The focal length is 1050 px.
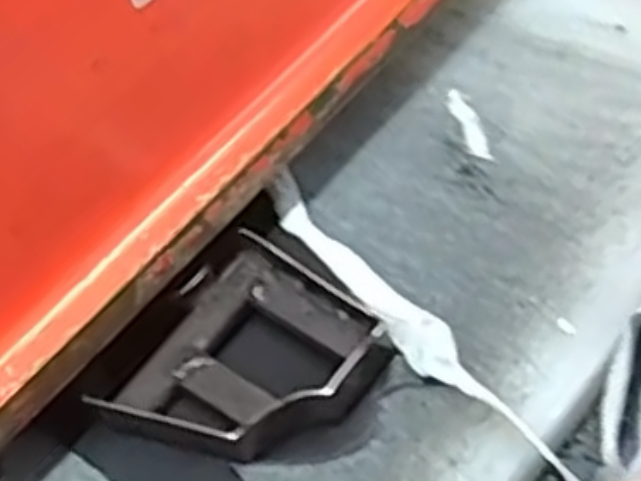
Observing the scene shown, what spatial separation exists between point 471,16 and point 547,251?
7.44 inches

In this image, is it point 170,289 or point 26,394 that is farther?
point 170,289

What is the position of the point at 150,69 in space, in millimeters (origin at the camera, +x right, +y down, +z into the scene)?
(-99, -100, 614)

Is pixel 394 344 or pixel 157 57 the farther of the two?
pixel 157 57

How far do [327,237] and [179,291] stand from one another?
86mm

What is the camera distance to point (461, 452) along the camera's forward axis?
492 mm

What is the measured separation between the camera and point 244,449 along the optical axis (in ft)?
1.672

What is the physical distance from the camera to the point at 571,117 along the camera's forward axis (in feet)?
1.972

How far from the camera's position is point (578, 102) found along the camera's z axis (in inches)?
23.90

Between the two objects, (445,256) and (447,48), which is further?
(447,48)

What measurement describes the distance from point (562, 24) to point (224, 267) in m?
0.269

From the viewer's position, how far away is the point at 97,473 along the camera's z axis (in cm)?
51.8

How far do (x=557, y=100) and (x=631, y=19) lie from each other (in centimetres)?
8.0

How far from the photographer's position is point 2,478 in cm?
52.1

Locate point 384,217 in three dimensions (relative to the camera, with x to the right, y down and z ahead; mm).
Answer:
(36, -13, 583)

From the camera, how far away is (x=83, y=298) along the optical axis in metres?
0.491

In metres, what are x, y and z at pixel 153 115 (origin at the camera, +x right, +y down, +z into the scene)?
(-0.098, -0.073, 0.619)

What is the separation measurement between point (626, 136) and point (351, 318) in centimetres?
19.8

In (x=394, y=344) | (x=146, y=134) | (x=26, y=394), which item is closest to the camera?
(x=26, y=394)

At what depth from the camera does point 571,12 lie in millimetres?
650

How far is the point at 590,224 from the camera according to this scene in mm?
557

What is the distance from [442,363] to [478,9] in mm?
269

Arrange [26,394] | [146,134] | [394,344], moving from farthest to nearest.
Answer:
[146,134] → [394,344] → [26,394]
